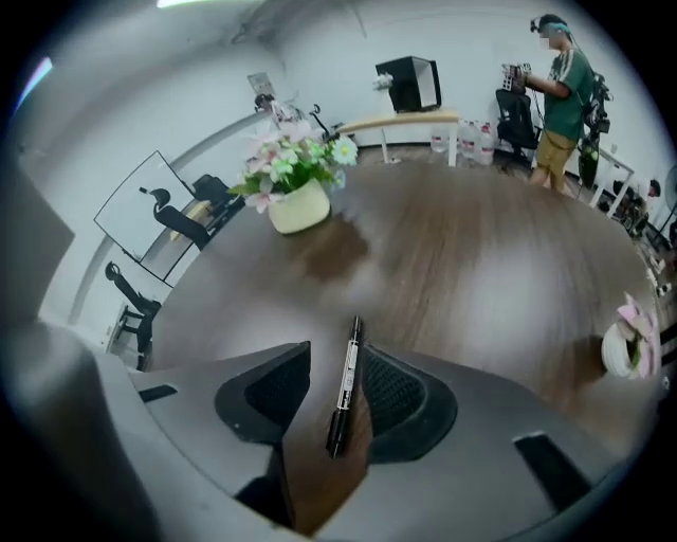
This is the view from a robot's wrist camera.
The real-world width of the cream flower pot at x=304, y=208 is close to 7.3cm.
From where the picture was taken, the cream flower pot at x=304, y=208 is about 28.2cm away.
